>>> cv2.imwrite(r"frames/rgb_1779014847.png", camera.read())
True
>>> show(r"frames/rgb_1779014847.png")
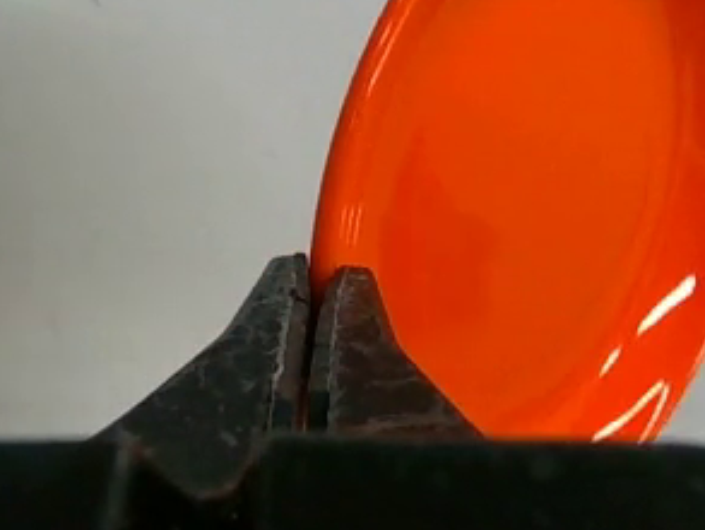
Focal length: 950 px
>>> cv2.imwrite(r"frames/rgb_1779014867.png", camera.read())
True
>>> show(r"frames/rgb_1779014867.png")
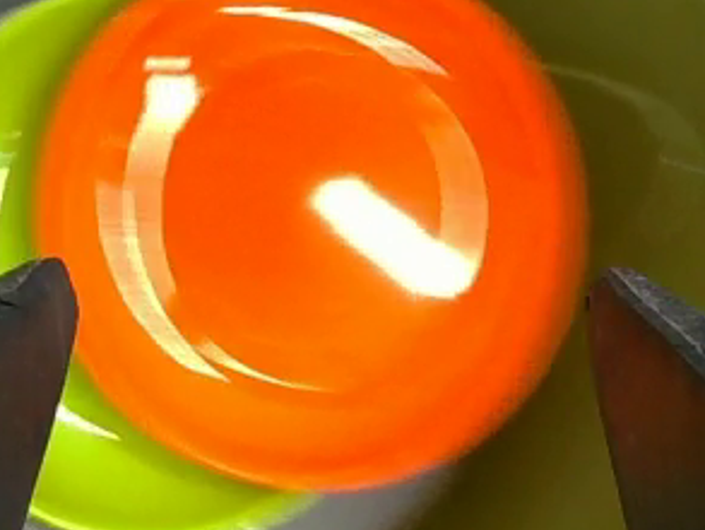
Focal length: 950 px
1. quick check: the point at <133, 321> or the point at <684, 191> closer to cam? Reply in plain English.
The point at <133, 321> is nearer.
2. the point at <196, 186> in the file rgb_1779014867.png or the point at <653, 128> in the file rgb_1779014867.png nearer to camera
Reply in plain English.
The point at <196, 186> in the file rgb_1779014867.png.
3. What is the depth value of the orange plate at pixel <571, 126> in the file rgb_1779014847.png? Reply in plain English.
Approximately 20.2 cm.
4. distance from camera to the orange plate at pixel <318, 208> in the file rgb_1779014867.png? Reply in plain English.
26.3 cm, roughly.
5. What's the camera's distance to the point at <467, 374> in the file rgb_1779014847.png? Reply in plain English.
Maybe 19.9 cm.
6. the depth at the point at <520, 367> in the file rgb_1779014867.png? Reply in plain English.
About 27.4 cm from the camera.
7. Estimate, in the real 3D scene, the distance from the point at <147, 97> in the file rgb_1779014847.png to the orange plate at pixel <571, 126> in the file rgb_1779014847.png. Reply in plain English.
Close to 32.0 cm.
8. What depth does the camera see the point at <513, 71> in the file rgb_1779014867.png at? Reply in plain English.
Close to 27.8 cm.
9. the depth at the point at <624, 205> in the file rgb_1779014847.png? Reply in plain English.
That's 22.5 cm.
